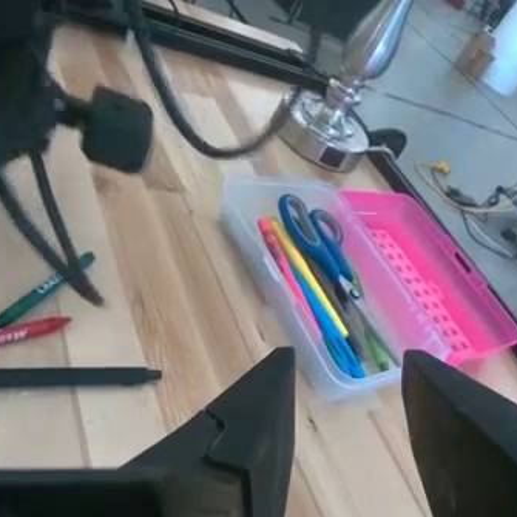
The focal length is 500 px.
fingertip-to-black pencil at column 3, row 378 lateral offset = left by 7 in
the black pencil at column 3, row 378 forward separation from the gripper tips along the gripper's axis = 5 in
